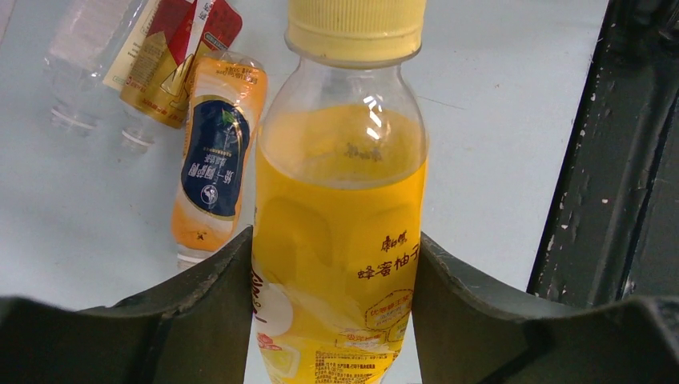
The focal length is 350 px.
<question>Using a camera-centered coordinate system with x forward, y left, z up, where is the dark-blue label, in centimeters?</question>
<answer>[31.8, 11.2, 6.0]</answer>
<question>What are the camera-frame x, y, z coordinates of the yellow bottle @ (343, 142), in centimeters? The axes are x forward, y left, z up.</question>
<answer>[8.7, 0.0, 1.3]</answer>
